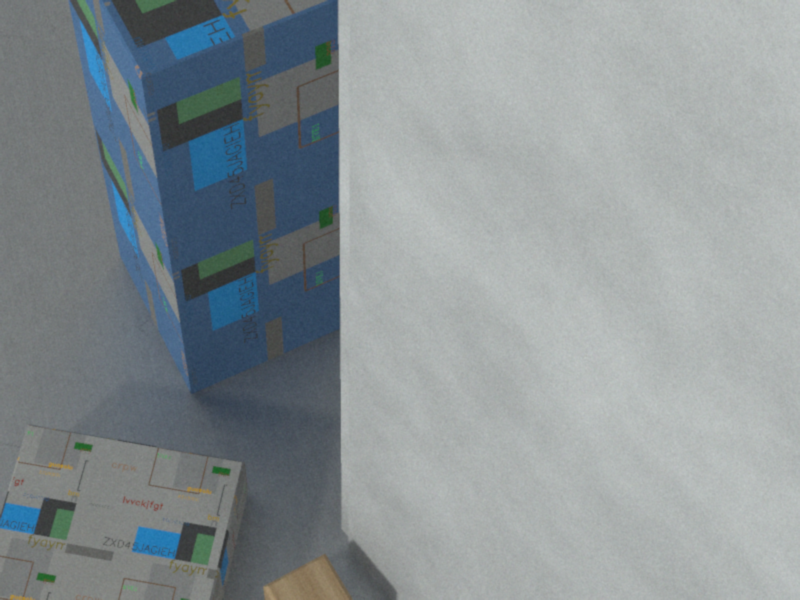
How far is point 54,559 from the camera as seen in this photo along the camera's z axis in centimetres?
68.3

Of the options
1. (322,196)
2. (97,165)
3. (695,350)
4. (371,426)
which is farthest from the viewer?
(97,165)

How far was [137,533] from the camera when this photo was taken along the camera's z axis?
2.258 ft

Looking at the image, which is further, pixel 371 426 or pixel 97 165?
pixel 97 165

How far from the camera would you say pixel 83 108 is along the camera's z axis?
2.655 feet

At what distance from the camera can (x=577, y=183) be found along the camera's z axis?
1.293ft

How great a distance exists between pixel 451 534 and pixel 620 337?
0.644 feet

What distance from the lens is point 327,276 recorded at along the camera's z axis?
72.0 cm

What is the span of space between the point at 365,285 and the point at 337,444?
0.215m

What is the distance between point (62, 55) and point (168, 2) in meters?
0.257

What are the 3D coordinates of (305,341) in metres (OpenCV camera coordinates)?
(-0.037, 0.016, 0.756)

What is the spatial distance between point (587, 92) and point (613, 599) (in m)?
0.195

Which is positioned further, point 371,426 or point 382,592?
point 382,592

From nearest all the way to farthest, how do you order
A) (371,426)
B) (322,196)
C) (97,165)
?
(371,426), (322,196), (97,165)

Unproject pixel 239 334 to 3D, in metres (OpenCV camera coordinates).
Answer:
(-0.060, 0.013, 0.725)

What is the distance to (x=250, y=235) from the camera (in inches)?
26.32

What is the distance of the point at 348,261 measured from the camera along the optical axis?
54.3cm

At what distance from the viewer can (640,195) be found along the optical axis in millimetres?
376

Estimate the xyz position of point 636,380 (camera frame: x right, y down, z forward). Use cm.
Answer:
(5.2, 1.8, 42.7)

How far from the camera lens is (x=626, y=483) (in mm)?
466

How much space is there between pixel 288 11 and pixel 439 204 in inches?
5.53

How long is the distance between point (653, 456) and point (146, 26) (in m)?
0.218

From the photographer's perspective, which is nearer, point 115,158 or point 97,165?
point 115,158
